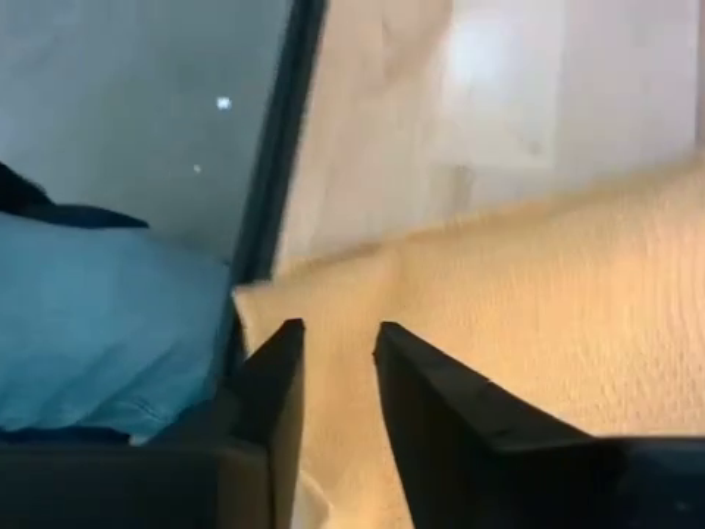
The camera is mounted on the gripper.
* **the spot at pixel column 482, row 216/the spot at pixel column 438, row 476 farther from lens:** the spot at pixel column 482, row 216
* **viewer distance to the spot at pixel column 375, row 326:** 19.1 centimetres
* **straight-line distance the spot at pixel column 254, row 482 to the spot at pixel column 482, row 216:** 15.9 centimetres
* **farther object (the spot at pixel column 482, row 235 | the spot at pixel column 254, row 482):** the spot at pixel column 482, row 235
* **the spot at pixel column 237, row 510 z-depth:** 4.3 centimetres
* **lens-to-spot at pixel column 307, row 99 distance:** 22.4 centimetres
